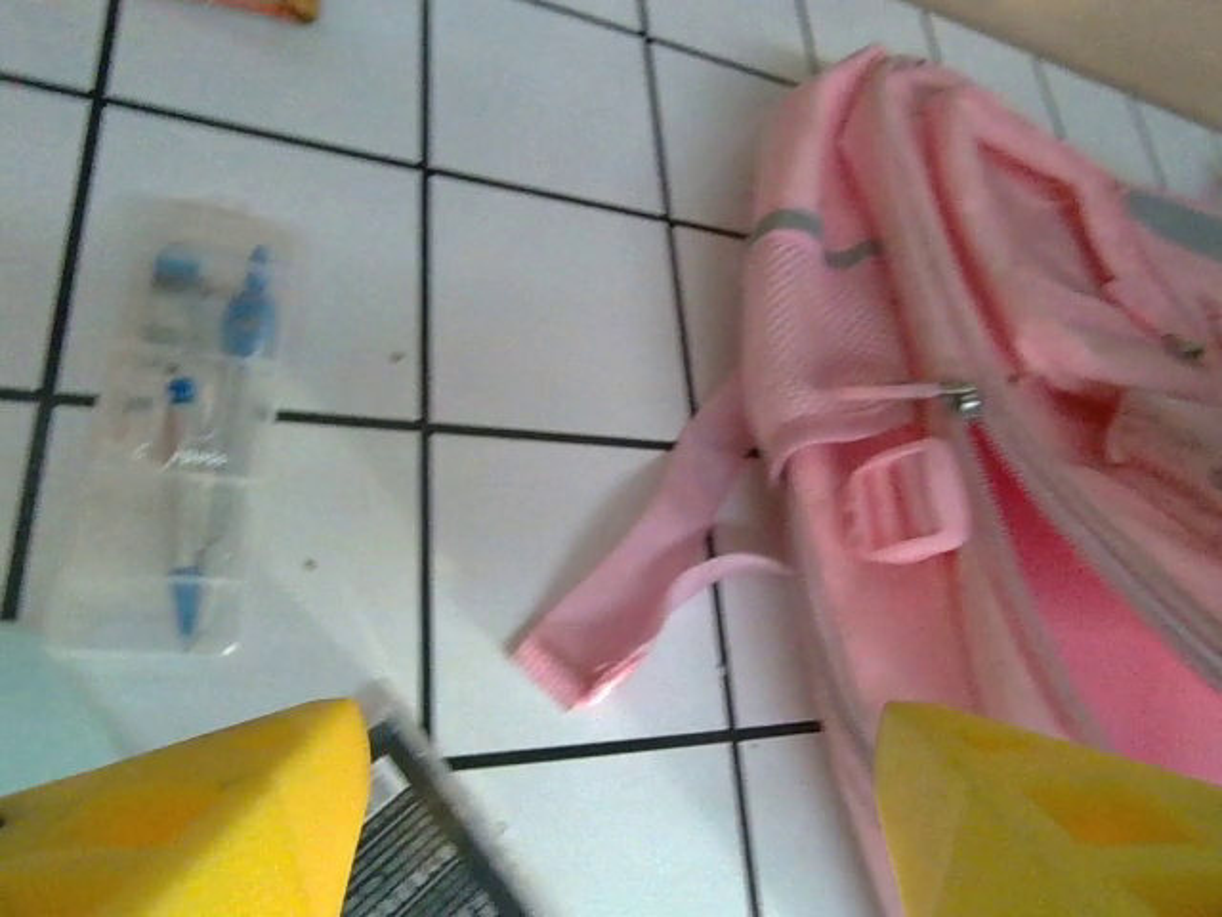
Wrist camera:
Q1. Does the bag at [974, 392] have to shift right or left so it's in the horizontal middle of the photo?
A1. Left.

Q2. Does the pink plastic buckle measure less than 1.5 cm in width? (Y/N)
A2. N.

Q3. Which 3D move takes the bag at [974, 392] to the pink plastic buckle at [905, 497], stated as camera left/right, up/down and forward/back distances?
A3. Left by 2.8 cm, then down by 3.4 cm, then back by 1.2 cm.

